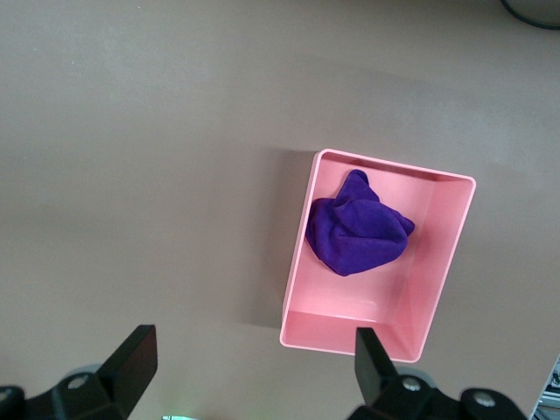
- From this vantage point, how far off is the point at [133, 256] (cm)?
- 60.3 centimeters, roughly.
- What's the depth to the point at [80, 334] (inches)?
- Approximately 25.0 inches.
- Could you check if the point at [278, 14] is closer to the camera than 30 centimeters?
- No
